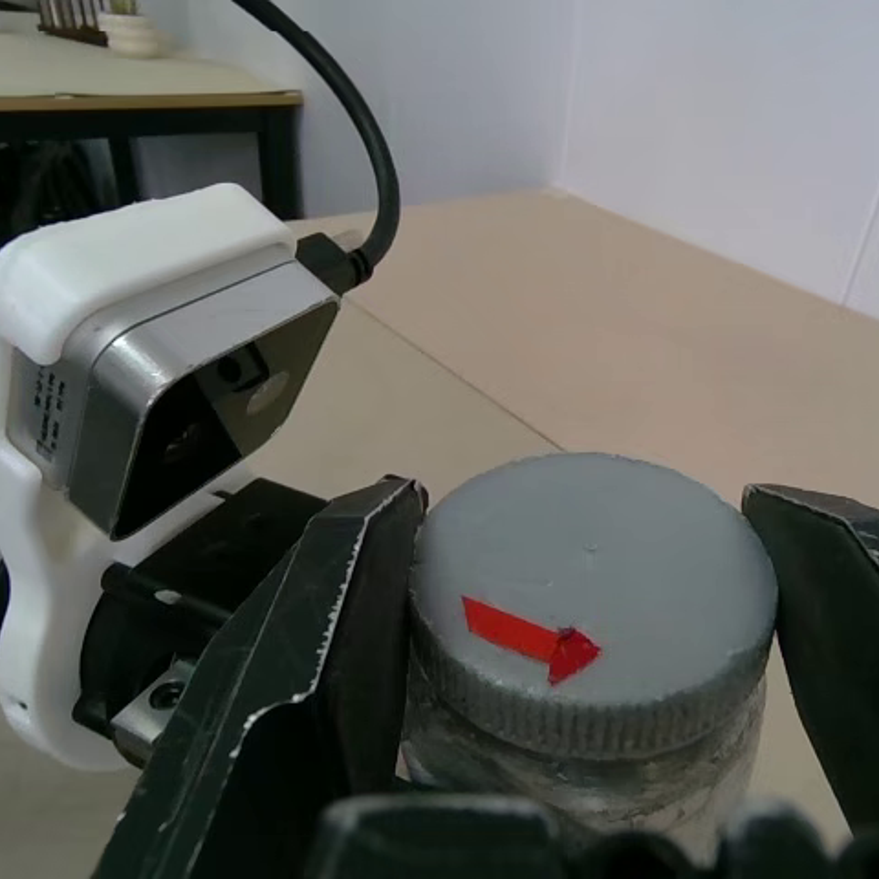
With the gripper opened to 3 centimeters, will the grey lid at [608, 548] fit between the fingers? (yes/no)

no

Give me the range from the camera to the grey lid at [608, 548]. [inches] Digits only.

3.6

